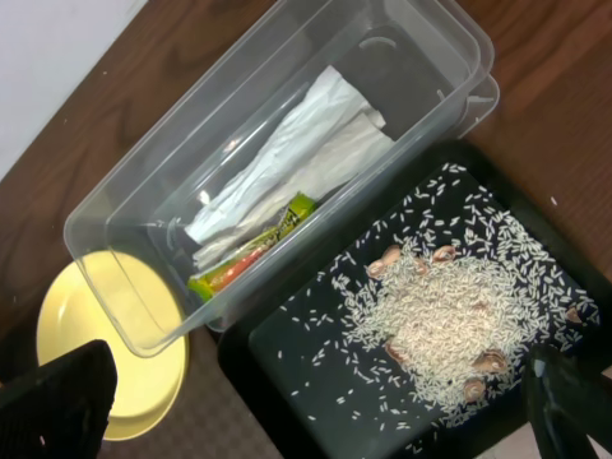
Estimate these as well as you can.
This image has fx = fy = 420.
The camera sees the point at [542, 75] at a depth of 12.3 in.
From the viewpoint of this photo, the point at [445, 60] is 12.0 in away.
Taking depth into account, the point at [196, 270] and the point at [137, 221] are 2.9 in apart.
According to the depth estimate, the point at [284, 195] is 13.8 in from the camera.
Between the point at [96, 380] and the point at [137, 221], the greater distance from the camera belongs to the point at [137, 221].
